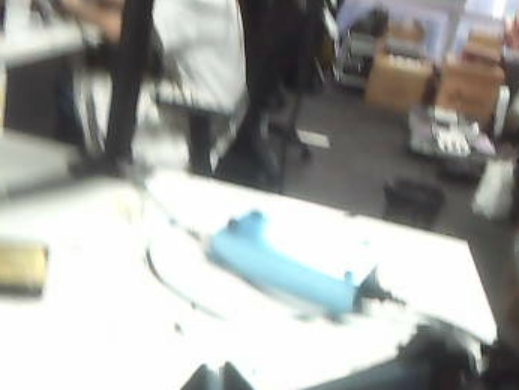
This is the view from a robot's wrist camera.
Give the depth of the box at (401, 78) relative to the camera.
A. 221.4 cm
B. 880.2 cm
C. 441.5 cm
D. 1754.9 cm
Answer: C
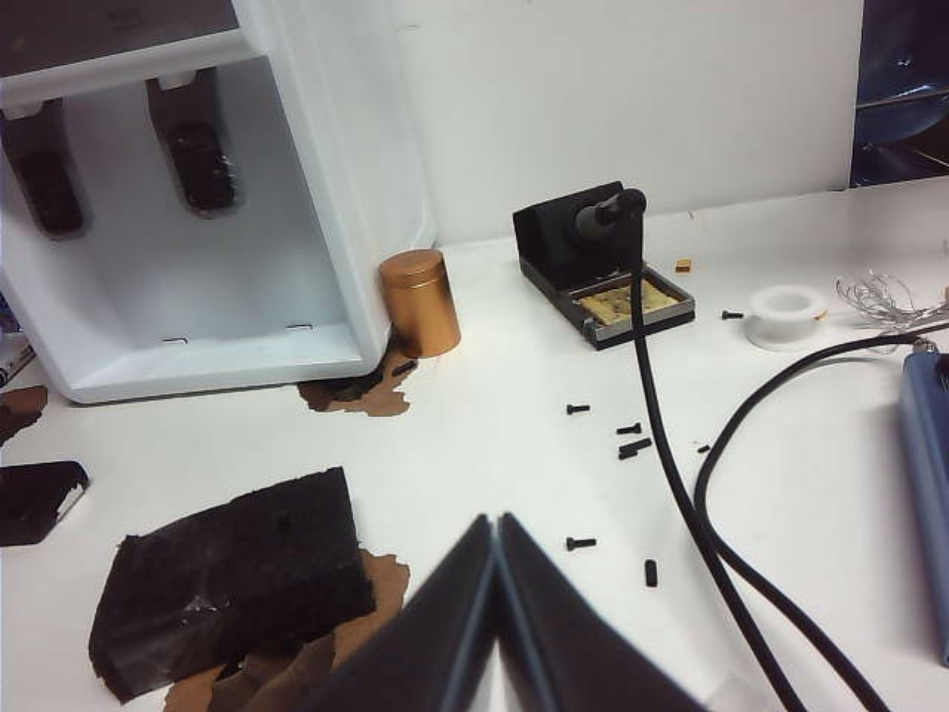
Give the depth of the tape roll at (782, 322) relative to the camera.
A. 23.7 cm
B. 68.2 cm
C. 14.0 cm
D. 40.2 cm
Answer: D
